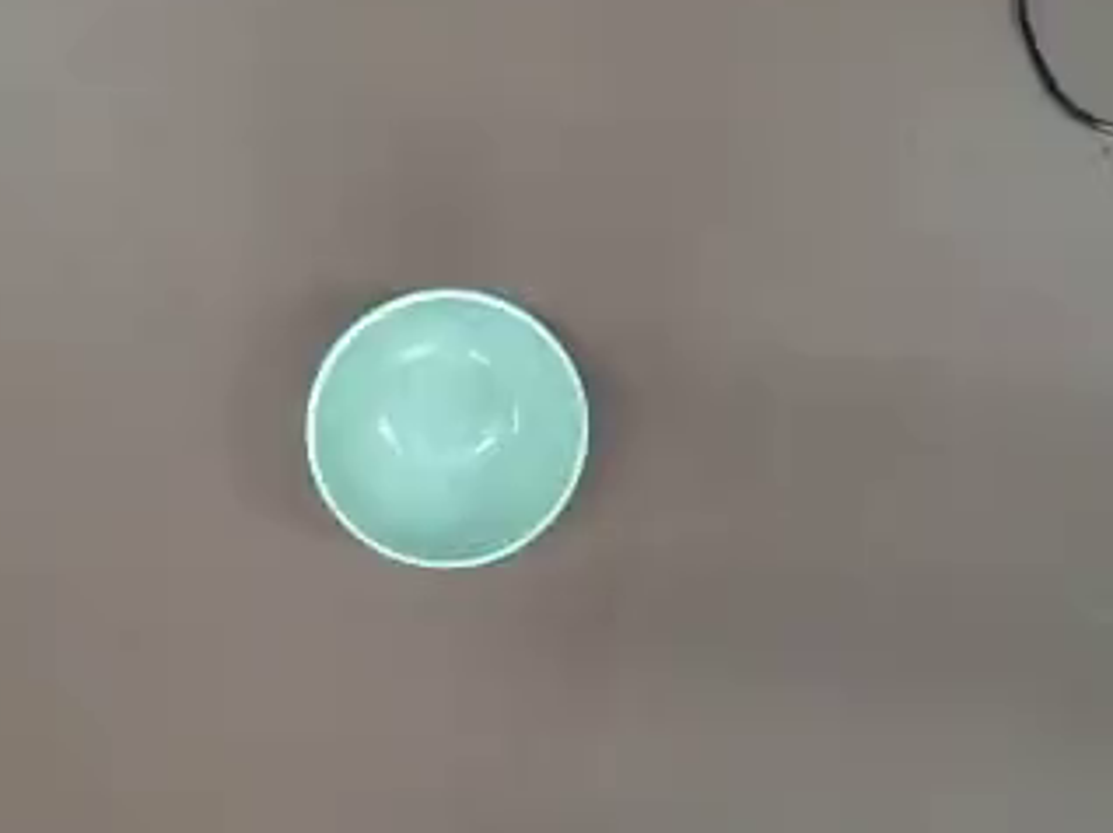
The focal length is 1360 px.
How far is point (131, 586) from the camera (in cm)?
64.5
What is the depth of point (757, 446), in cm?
63.8
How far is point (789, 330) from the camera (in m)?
0.627
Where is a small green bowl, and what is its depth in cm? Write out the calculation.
Location: (449, 400)
Edge pixels: (306, 430), (586, 430)
Span in the image = 586 - 306 = 280 px
Real span ≈ 12.3 cm
Distance from the camera = focal length × real span / span in the image = 1360 × 12.3 / 280 = 59.7 cm
